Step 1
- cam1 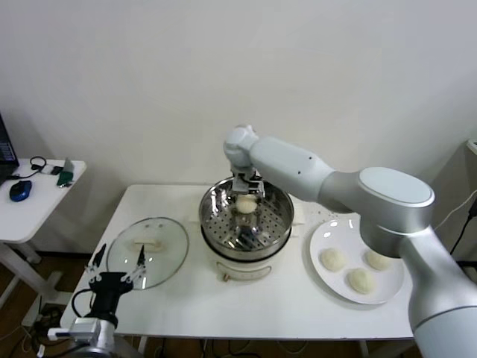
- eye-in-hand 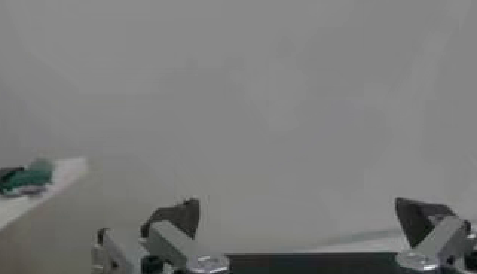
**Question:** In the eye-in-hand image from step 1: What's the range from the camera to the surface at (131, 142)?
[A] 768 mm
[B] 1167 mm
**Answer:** A

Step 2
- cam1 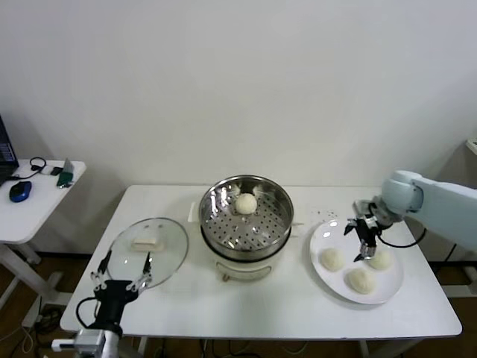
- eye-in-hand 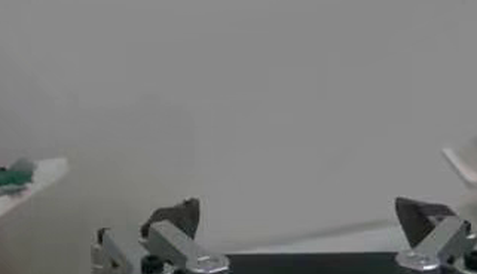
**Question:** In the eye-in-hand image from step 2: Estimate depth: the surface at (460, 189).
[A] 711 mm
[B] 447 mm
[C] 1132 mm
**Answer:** A

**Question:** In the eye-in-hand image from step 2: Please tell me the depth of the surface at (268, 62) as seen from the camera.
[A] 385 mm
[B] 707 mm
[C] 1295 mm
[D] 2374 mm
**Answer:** B

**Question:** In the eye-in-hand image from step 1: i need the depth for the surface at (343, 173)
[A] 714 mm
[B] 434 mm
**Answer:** A

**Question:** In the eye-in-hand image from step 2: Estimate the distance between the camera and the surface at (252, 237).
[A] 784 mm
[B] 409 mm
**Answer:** A

